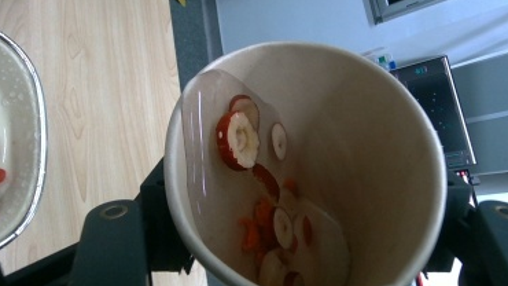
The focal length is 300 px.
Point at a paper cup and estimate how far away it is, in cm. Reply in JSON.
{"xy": [305, 169], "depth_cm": 12.5}
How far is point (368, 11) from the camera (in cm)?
136.4
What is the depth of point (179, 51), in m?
1.511
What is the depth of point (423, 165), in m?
0.076
